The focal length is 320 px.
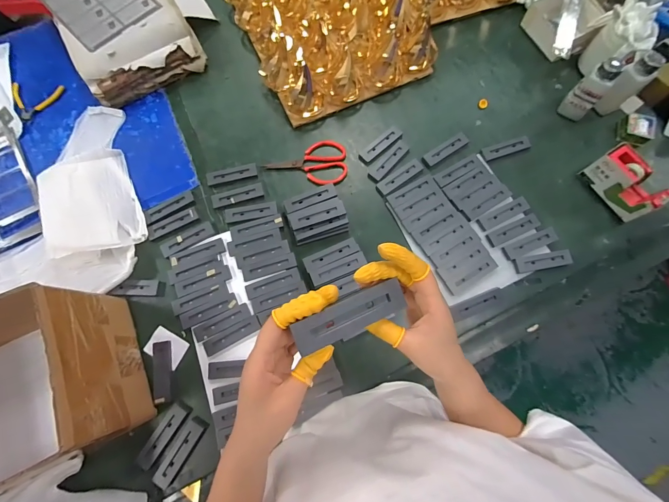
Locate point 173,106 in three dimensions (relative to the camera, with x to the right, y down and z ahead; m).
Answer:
(-0.378, -0.339, 0.752)

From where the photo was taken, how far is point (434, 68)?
2.476 ft

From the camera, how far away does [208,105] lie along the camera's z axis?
2.466ft

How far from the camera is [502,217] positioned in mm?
657

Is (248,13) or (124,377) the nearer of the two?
(124,377)

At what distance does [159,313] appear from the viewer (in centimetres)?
62.3

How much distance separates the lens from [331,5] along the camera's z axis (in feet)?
2.502

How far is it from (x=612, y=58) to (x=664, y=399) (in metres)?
1.276

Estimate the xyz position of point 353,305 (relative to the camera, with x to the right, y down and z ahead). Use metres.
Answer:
(0.018, 0.050, 0.294)

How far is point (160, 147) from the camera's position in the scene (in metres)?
0.724

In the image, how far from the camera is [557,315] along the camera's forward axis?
25.33 inches

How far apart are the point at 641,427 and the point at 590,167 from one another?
4.038 ft

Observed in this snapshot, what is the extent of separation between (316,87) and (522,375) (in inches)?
51.60

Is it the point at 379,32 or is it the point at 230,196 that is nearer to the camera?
the point at 230,196

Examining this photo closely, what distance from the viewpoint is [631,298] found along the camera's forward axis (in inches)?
51.68

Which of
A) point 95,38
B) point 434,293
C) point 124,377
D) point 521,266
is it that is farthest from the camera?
point 95,38

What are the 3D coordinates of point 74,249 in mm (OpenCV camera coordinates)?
(-477, -2, 588)

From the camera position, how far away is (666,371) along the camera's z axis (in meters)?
1.229

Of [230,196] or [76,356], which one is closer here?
[76,356]

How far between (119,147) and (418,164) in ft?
2.187

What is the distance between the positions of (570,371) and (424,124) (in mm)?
1180

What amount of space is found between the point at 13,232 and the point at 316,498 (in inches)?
31.93

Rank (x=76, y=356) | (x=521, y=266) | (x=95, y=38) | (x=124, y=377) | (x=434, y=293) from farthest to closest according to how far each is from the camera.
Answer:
(x=95, y=38)
(x=521, y=266)
(x=124, y=377)
(x=76, y=356)
(x=434, y=293)
